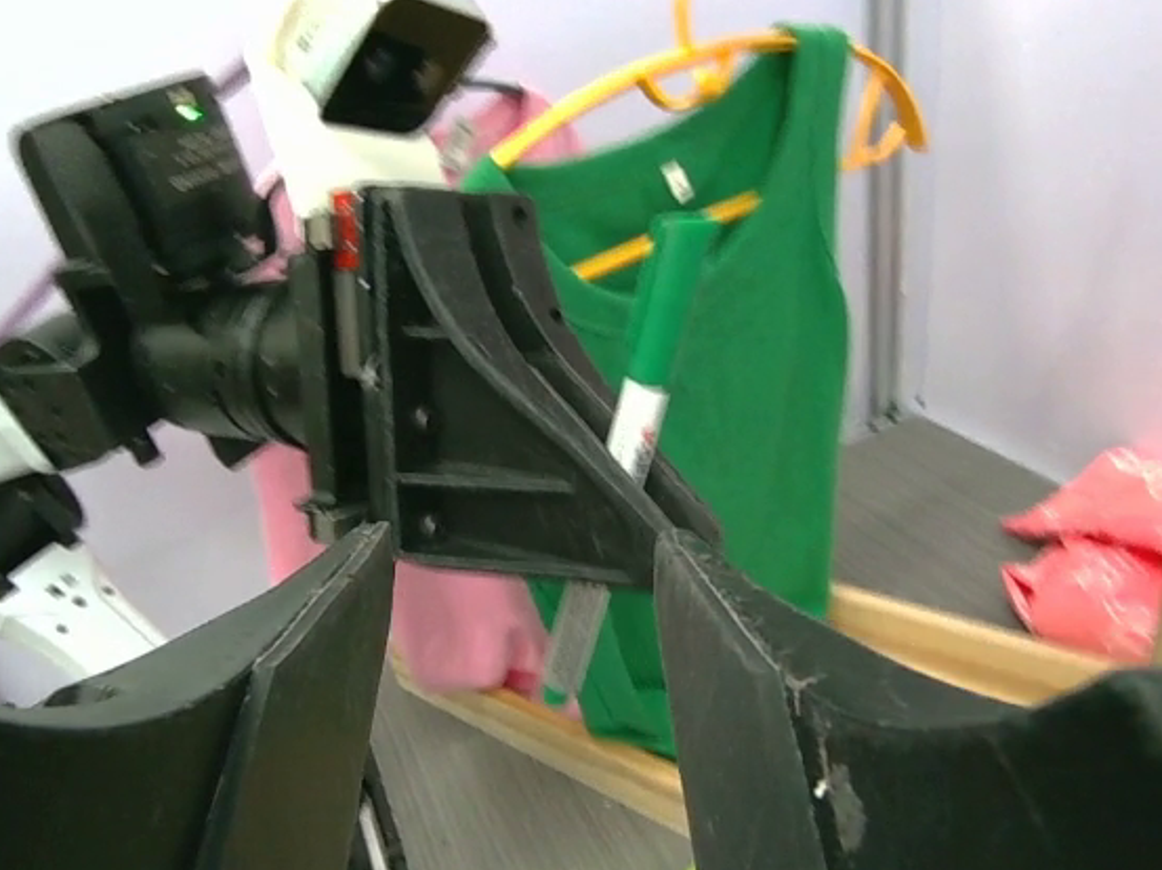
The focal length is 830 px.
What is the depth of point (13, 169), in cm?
59.2
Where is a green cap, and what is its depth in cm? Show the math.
Pixel: (681, 236)
Opposite edges: (634, 378), (691, 213)
Size in pixels = sqrt((691 - 634)**2 + (378 - 213)**2) = 175 px
Real size ~ 4.0 cm
Distance from the camera = focal length * real size / size in pixels = 830 * 4.0 / 175 = 19.0 cm
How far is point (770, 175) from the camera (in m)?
0.47
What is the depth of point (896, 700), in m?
0.07
